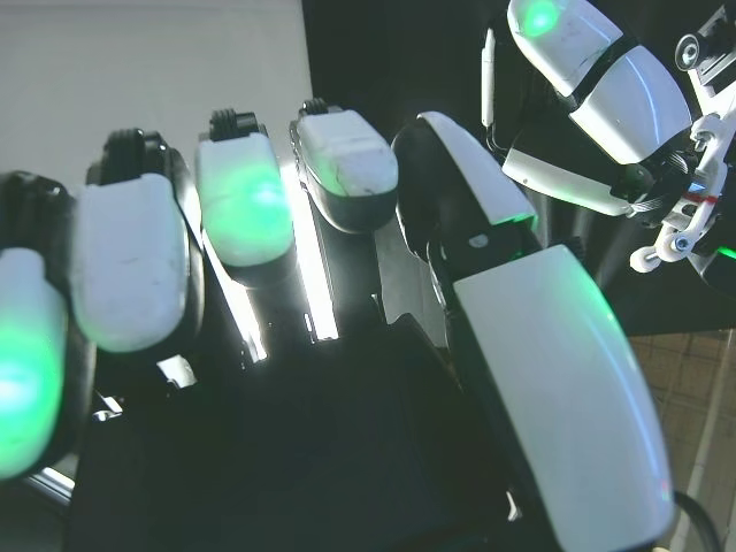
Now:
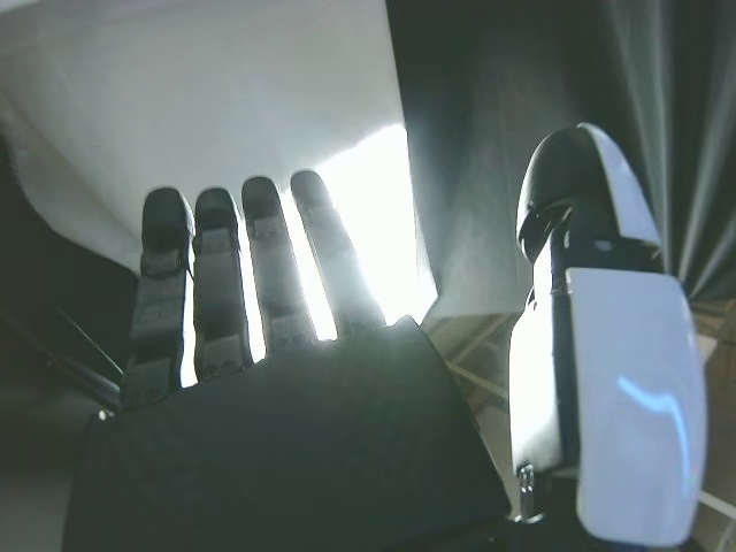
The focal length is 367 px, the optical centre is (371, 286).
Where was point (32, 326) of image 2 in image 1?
out of view
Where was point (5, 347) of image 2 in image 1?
out of view
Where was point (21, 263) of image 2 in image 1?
out of view
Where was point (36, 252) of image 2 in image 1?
out of view
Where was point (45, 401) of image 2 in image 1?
out of view
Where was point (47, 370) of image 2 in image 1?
out of view
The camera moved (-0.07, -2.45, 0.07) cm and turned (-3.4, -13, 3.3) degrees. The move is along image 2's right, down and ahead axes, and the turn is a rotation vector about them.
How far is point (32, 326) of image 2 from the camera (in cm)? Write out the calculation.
In image 1: out of view, so can't triangulate
Depth ≈ 38.3 cm
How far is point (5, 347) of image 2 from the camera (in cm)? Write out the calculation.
In image 1: out of view, so can't triangulate
Depth ≈ 35.9 cm
